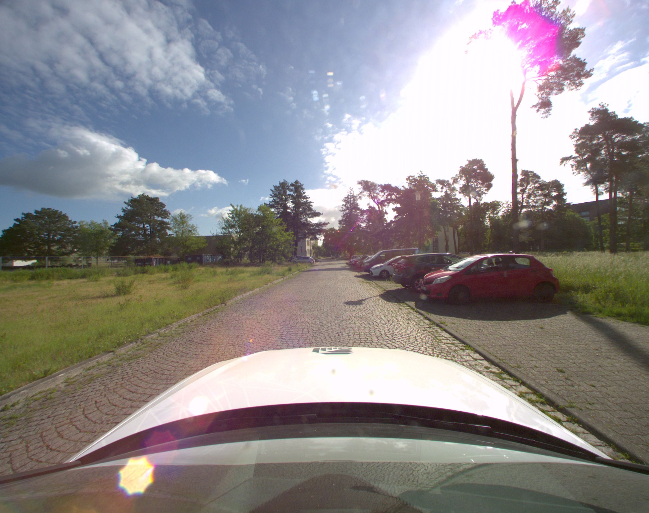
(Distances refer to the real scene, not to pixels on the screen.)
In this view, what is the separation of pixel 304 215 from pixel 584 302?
2232 inches

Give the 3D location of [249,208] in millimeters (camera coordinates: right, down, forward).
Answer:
(-13622, -7898, 41668)

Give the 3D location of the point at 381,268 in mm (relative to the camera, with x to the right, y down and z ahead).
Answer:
(3537, 891, 16403)

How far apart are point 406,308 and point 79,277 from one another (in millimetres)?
24466

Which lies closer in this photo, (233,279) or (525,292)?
(525,292)

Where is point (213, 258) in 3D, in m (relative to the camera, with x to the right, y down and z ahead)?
(-17.73, 0.58, 37.39)

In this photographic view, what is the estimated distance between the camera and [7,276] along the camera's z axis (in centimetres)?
1886

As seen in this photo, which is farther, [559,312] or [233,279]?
[233,279]

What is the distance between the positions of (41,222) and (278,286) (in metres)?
90.6

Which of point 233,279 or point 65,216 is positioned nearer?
point 233,279

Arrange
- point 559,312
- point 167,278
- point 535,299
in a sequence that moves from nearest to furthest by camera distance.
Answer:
point 559,312
point 535,299
point 167,278

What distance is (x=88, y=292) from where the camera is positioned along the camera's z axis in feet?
36.7

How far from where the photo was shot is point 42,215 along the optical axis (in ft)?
218

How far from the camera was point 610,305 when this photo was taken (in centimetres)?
585

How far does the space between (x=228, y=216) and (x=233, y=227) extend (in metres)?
2.15

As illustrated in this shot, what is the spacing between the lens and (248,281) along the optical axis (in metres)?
14.1

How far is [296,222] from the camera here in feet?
194

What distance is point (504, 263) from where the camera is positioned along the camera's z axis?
7.50 meters

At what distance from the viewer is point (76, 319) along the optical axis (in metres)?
6.12

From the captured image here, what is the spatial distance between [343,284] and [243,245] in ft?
106

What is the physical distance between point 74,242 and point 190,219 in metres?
29.9

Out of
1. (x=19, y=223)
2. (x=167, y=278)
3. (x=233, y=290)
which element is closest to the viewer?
(x=233, y=290)

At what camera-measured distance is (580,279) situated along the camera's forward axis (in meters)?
8.00
